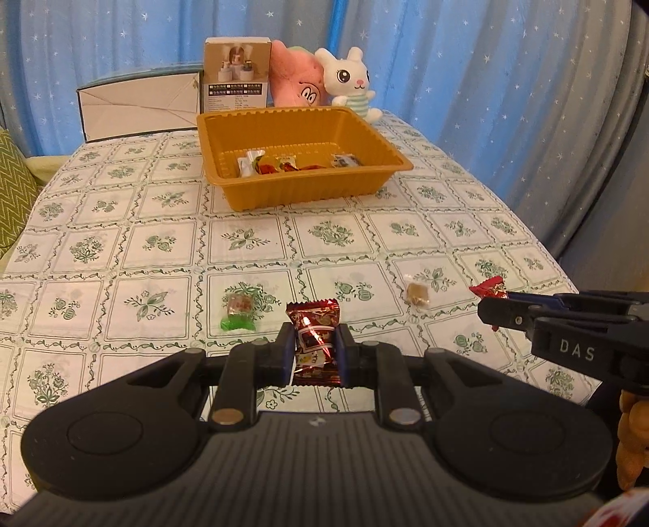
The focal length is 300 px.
dist the dark red candy near (314, 340) to the patterned tablecloth near (121, 259) (millimetres) = 259
distance between the point at (236, 221) and the point at (539, 232) (millimetres) = 1268
farther one between the patterned tablecloth near (121, 259) and the dark red candy near (314, 340) = patterned tablecloth
depth at the point at (327, 325) (millimetres) = 154
nearer of the point at (536, 47) and the point at (558, 274) = point at (558, 274)
